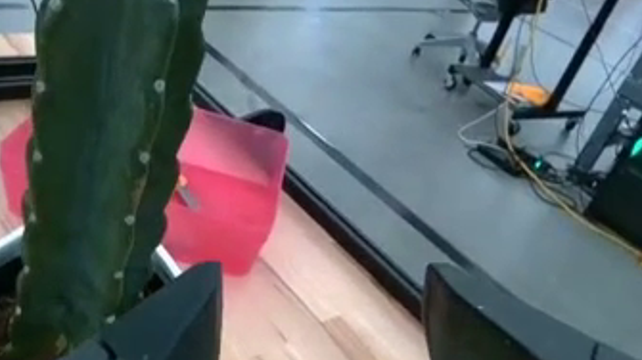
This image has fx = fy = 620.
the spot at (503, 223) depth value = 264.2 cm
